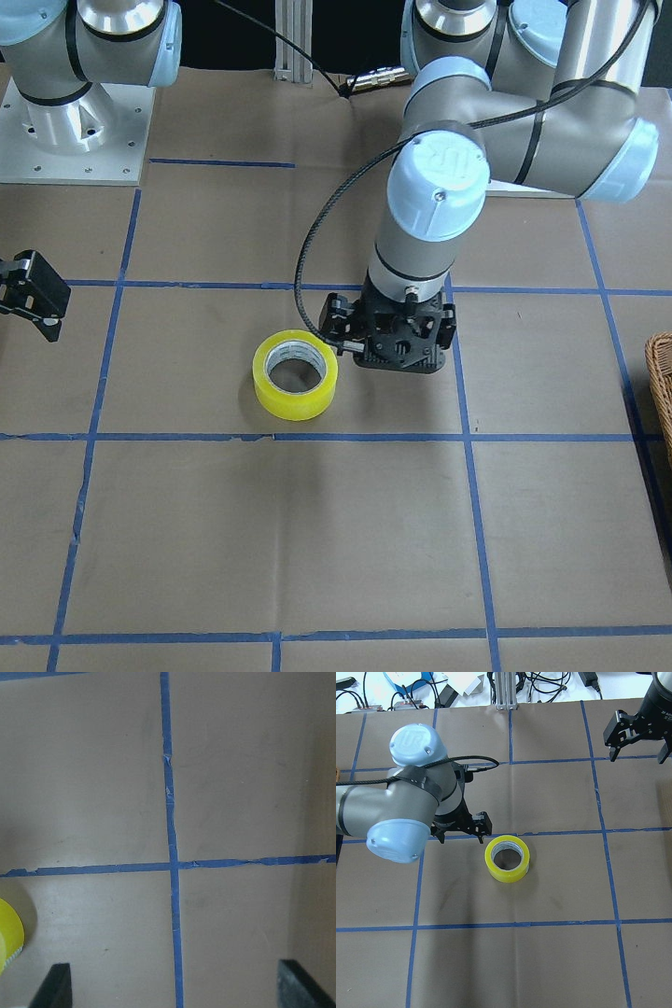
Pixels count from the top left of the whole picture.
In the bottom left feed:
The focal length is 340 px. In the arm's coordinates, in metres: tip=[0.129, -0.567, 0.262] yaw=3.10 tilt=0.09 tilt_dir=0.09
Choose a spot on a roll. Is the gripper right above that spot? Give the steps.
Roll: pixel (2, 923)
Where the gripper would land: (176, 872)
Gap right in the image: about -0.210 m
Gap up in the image: about -0.057 m
Image right, in the arm's axes = (cos(yaw), sin(yaw)) = (cos(3.10), sin(3.10)) = (-0.999, 0.042)
Image up, in the arm's axes = (-sin(yaw), cos(yaw)) = (-0.042, -0.999)
Move = gap right * image right + gap up * image up = -0.210 * (-0.999, 0.042) + (-0.057) * (-0.042, -0.999) = (0.212, 0.048) m
Goal = tip + move = (0.129, -0.567) + (0.212, 0.048) = (0.341, -0.519) m
Distance to move = sqrt(0.212^2 + 0.048^2) = 0.217 m
Lined up (within 0.02 m)? 0.217 >= 0.02, so no
